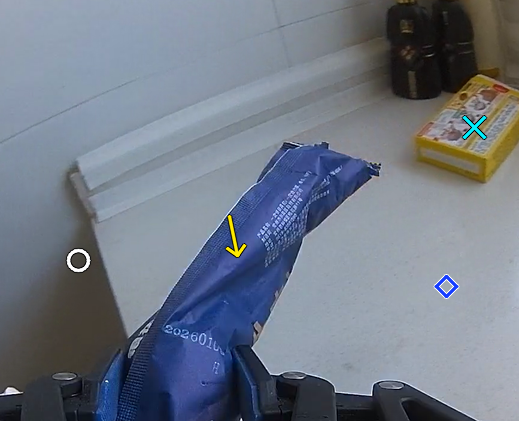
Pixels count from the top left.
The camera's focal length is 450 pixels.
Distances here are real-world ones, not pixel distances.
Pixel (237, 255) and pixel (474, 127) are 33.6 centimeters apart.
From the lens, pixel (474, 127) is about 36.8 centimeters away.
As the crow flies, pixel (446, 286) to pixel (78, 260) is 36.7 centimeters.
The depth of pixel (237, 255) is 11.5 centimeters.
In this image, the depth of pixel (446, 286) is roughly 26.9 centimeters.
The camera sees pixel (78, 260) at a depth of 45.2 centimeters.
